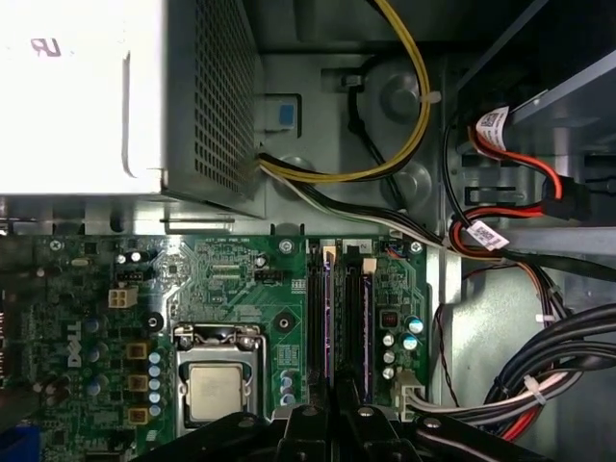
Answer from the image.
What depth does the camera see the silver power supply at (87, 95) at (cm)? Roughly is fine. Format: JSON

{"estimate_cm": 7}

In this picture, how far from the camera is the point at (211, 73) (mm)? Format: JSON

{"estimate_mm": 108}

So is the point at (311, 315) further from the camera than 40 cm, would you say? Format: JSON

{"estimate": false}

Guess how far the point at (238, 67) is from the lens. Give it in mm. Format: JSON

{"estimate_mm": 147}

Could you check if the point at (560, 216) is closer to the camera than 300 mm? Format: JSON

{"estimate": true}

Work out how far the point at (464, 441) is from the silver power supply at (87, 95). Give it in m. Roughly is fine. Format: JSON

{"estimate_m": 0.11}

